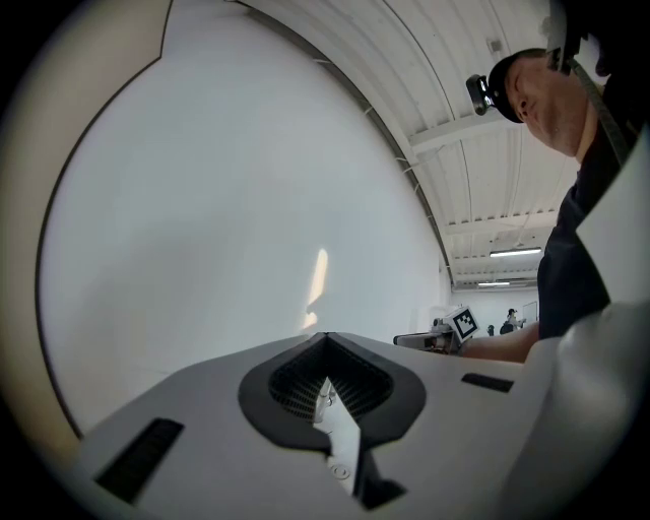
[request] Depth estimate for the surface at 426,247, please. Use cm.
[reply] Estimated at 189.0 cm.
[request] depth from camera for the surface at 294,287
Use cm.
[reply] Roughly 46.6 cm.
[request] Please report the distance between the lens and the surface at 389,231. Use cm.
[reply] Looks like 100.1 cm.
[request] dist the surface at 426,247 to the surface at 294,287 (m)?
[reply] About 2.067 m.
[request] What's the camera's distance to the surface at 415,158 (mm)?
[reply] Depth: 1311 mm.
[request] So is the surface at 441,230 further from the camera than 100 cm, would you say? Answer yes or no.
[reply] Yes
